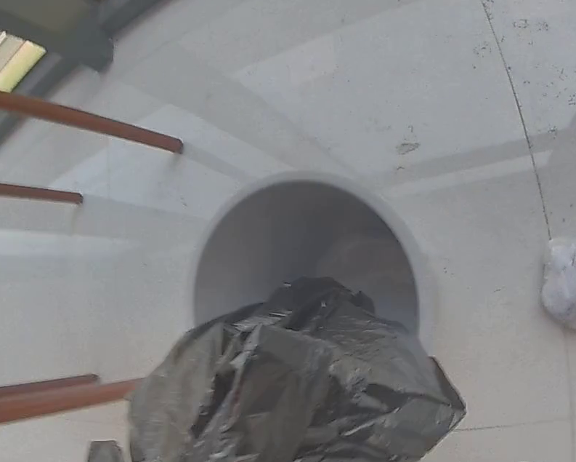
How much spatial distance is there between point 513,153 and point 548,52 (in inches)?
6.19

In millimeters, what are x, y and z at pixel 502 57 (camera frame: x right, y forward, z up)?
(287, 459, 250)

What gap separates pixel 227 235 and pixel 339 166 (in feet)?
0.836

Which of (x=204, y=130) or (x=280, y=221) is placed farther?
(x=204, y=130)

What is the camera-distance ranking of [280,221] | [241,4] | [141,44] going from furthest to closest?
[141,44], [241,4], [280,221]

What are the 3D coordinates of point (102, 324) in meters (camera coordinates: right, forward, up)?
(-0.431, 0.818, -0.202)

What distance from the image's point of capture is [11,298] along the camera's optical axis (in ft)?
3.554

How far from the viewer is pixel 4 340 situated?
110.7cm

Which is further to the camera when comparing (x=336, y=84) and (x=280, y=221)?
(x=336, y=84)

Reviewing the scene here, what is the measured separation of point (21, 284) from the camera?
1.048 metres

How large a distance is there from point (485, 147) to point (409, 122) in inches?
4.44

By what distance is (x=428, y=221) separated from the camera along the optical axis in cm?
49.1

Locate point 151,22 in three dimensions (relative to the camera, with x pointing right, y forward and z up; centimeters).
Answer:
(-32.3, 82.9, 48.5)

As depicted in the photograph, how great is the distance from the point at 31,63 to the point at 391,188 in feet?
3.960

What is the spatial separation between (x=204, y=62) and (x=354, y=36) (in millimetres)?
305

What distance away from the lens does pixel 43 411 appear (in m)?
0.405

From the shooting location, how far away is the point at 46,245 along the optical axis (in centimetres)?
97.4

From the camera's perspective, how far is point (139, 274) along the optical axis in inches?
29.96

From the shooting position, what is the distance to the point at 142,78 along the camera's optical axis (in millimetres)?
816

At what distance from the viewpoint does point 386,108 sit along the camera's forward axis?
0.535 m

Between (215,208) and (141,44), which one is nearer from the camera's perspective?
(215,208)

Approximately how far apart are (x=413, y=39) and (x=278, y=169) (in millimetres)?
288

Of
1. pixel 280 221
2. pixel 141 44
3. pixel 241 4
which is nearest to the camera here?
pixel 280 221
